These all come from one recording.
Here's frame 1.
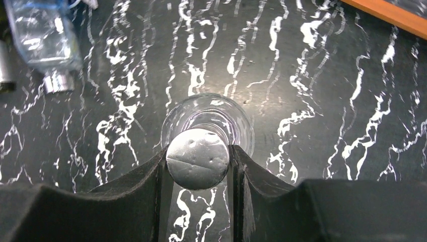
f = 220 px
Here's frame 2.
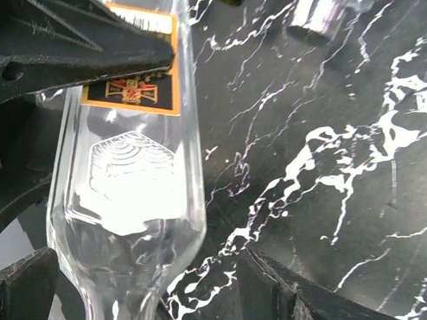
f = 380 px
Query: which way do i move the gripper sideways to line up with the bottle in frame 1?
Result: Left.
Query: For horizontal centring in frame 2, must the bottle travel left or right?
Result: Right.
